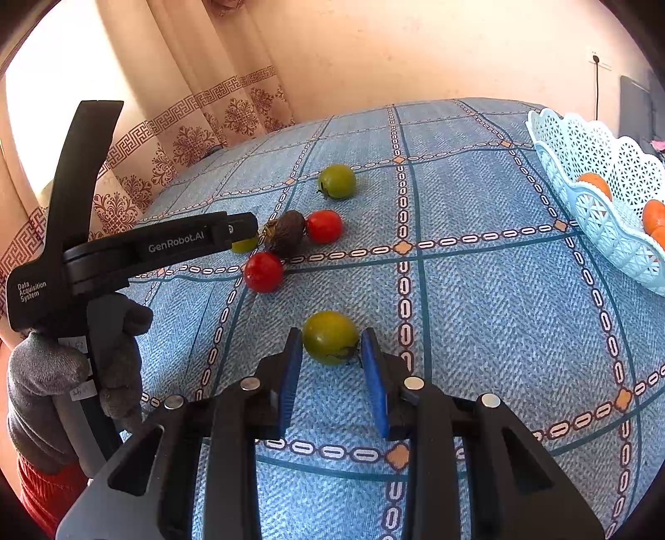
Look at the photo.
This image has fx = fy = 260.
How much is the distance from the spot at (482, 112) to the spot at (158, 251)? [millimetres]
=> Around 425 millimetres.
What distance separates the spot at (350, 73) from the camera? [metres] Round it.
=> Around 0.81 metres.
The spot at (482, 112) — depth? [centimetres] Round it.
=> Around 28 centimetres.
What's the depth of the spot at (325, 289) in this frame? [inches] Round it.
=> Around 7 inches.
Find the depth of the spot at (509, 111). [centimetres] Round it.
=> Around 26 centimetres.
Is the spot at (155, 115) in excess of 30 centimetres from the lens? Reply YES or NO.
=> YES.
